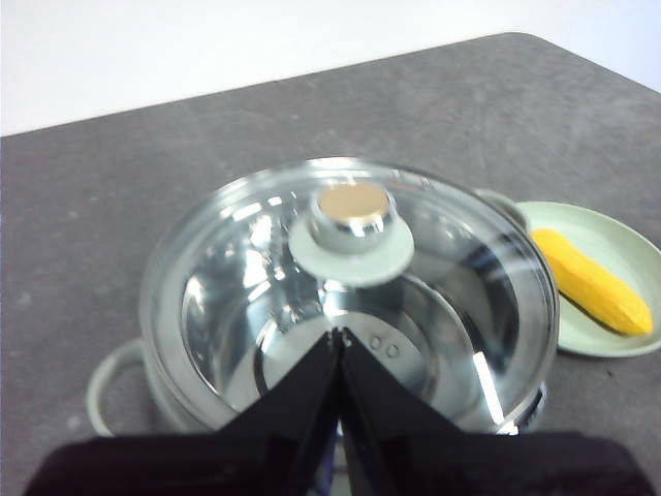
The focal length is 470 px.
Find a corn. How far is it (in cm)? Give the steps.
Position in the image: (591, 282)
Edge pixels: (574, 303), (602, 267)
Size in pixels = sqrt((602 - 574)**2 + (303 - 267)**2) = 46 px
Real size ~ 4.2 cm
Distance = focal length * real size / size in pixels = 470 * 4.2 / 46 = 42.9 cm
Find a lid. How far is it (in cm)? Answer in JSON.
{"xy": [351, 259], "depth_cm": 24.7}
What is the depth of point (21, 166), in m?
0.61
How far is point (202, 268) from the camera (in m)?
0.32
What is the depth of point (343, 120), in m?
0.70
